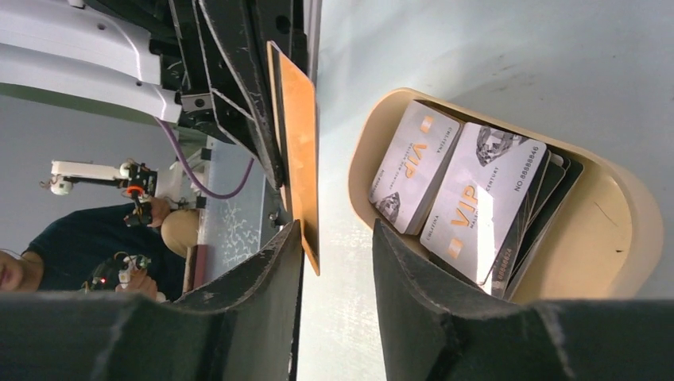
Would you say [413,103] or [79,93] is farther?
[79,93]

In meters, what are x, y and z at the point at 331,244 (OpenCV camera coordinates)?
(-0.009, 0.057, 0.370)

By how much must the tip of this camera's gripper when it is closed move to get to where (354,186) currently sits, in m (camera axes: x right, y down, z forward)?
(0.014, -0.021, 0.129)

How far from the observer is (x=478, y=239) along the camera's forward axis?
19.8cm

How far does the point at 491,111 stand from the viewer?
0.227m

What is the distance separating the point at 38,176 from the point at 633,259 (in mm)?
2266

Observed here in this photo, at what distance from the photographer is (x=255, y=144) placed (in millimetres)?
185

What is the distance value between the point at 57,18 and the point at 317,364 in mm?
383

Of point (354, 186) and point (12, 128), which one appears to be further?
point (12, 128)

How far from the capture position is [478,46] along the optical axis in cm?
24.1

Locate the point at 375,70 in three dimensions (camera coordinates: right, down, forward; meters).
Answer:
(0.035, -0.120, 0.339)

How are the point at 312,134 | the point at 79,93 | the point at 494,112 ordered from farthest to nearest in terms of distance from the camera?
the point at 79,93 > the point at 494,112 > the point at 312,134

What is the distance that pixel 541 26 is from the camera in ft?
0.672

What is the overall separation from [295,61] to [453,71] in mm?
136

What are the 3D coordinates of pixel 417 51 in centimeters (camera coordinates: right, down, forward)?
(6.7, -11.9, 29.3)

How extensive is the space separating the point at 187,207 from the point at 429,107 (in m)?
0.863

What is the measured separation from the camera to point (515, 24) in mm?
220

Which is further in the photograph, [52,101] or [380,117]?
[52,101]

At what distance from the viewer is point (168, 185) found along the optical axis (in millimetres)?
1059

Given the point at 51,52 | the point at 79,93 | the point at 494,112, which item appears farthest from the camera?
the point at 79,93

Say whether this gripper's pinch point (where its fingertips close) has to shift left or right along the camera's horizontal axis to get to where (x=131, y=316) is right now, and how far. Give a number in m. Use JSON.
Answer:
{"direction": "left", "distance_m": 0.018}

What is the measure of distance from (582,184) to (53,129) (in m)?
2.295

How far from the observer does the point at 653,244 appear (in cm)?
13.6

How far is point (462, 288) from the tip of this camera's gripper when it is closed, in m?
0.075

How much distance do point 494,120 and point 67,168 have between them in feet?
3.428

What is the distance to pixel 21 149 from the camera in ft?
5.551

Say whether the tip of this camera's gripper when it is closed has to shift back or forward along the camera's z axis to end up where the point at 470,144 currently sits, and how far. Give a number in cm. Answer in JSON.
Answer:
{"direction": "forward", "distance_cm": 6.1}
